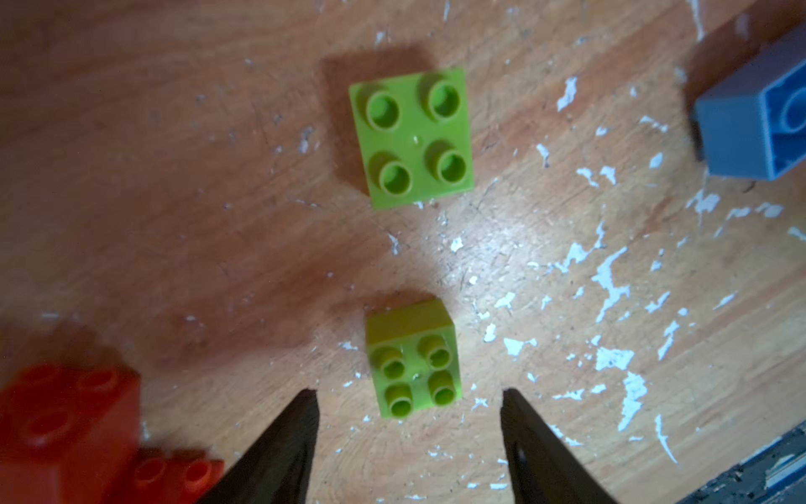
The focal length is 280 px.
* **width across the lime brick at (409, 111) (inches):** 1.2
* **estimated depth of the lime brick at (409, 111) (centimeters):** 7.6
